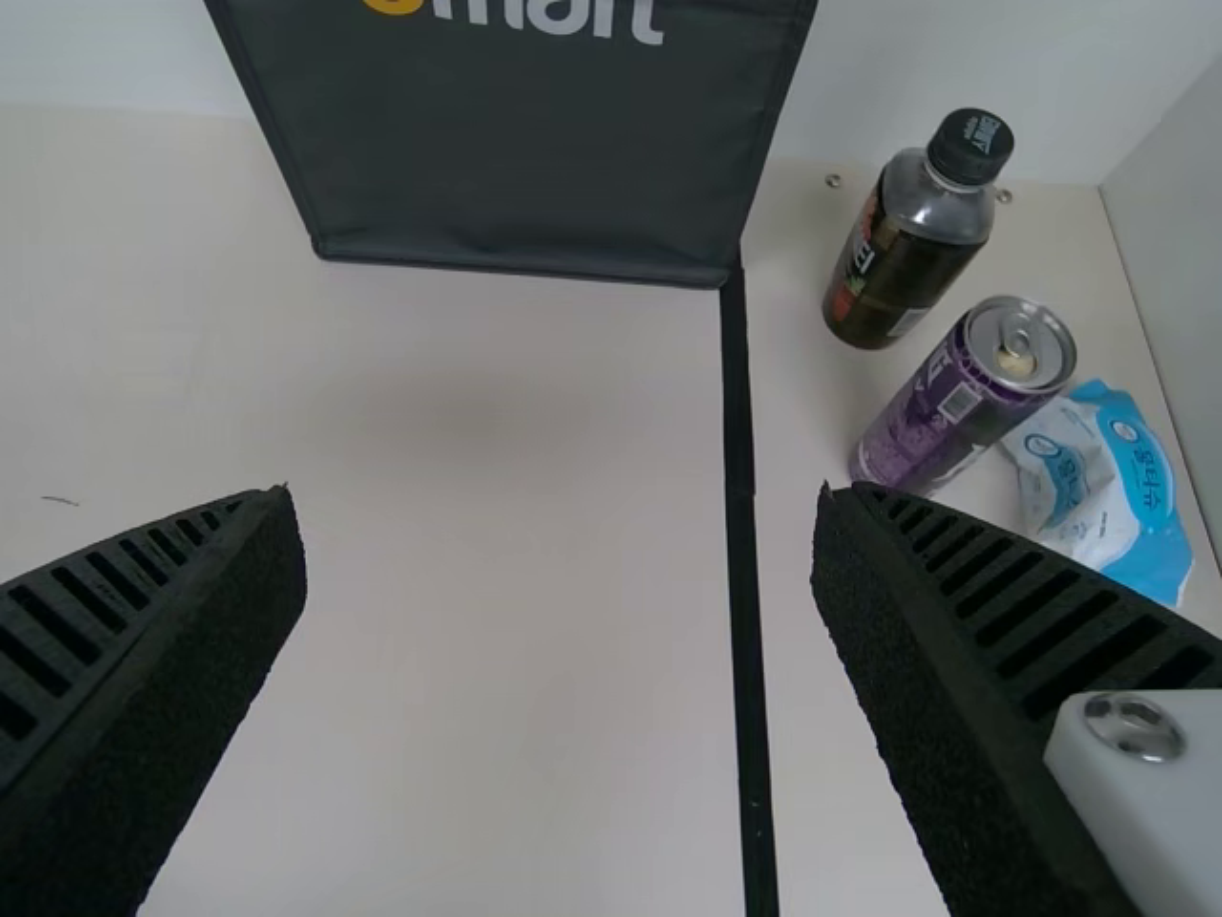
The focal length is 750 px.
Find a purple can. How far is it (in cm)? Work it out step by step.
Pixel: (1007, 354)
Edge pixels: (922, 365), (998, 440)
Size in the image = √((998 - 922)² + (440 - 365)²) = 107 px
Physical size ≈ 5.3 cm
Distance = focal length × physical size / size in the image = 750 × 5.3 / 107 = 37.1 cm
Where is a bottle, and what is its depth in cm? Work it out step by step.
Pixel: (927, 214)
Edge pixels: (861, 347), (983, 111)
Size in the image = √((983 - 861)² + (347 - 111)²) = 266 px
Physical size ≈ 16.4 cm
Distance = focal length × physical size / size in the image = 750 × 16.4 / 266 = 46.2 cm
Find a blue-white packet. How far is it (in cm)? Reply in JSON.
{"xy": [1096, 486], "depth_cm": 42.7}
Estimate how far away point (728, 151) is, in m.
0.436
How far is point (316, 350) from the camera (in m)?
0.496
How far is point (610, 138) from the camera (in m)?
0.430
